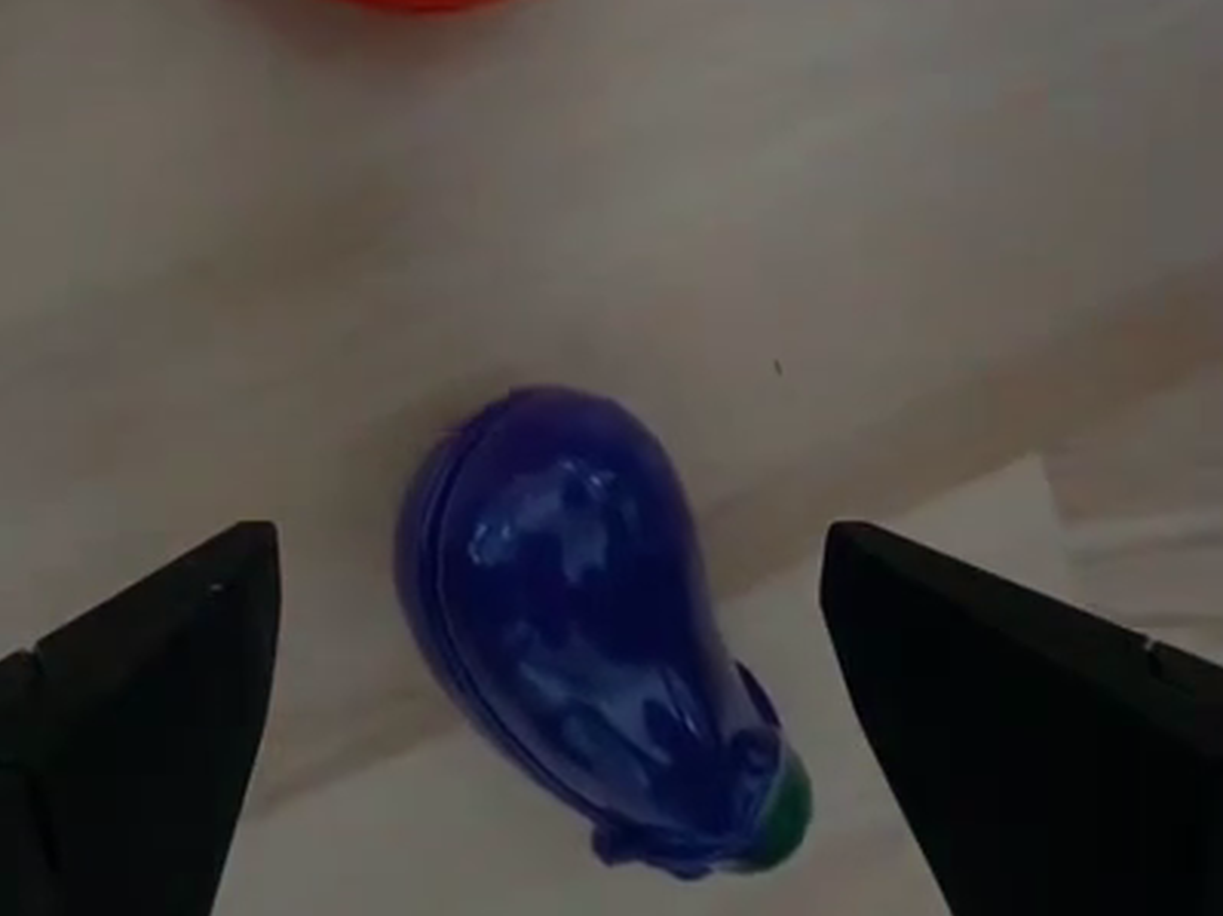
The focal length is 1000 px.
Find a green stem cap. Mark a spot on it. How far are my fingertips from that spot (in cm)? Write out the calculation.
Where the fingertips would meet: at (558, 578), depth ≈ 11.0 cm
Green stem cap: at (786, 813), depth ≈ 12.3 cm
Ahead = object depth - fingertip depth = 12.3 - 11.0 = 1.3 cm
Right of the fingertips ≈ 3.0 cm
Down from the fingertips ≈ 3.2 cm
Total distance = √(ahead² + right² + down²) = √(1.3² + 3.0² + 3.2²) = 4.6 cm
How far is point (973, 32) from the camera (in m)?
0.132
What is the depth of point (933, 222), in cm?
13.6
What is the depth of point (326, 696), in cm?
13.3
